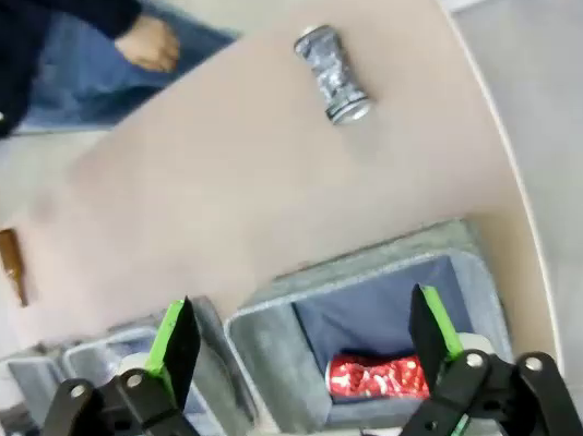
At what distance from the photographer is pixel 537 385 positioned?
8.3 cm

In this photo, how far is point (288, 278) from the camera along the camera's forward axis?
18.63 inches

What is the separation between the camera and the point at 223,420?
0.488 metres

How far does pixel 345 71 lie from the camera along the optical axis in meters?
0.400

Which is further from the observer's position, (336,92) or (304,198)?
(304,198)

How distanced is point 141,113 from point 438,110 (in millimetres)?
434

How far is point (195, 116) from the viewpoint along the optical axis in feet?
1.748

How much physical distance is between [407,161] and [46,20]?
554 millimetres

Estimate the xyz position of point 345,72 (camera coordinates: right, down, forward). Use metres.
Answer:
(0.057, -0.154, 0.399)

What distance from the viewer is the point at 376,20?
0.412m

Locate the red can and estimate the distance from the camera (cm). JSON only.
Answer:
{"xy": [379, 375], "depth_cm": 41.8}

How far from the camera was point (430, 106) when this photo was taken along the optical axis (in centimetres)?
40.2

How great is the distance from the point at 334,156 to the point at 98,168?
0.427 meters

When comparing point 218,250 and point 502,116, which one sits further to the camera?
point 502,116

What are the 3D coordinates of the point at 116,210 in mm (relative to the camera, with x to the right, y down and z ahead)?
(-297, -11, 629)

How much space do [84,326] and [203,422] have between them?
0.330 metres

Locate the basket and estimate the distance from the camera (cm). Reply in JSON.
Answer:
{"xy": [366, 275], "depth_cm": 35.0}

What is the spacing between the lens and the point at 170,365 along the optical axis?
0.118 m

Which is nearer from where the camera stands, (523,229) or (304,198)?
(523,229)

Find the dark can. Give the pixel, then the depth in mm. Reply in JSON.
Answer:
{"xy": [333, 75], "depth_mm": 402}
